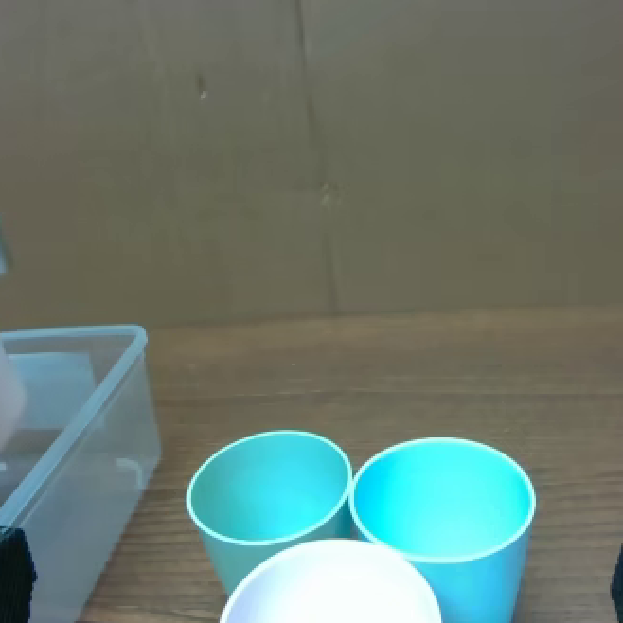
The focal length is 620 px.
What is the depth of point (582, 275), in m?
0.575
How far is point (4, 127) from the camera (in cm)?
60.1
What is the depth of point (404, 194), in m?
0.570
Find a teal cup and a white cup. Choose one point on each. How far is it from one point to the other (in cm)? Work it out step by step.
Teal cup: pixel (444, 500), depth ≈ 29.6 cm
White cup: pixel (330, 616), depth ≈ 22.3 cm
Offset across the image ≈ 6.1 cm
Depth offset = 29.6 - 22.3 = 7.3 cm
Total distance = √(offset across the image² + depth offset²) = √(6.1² + 7.3²) = 9.5 cm
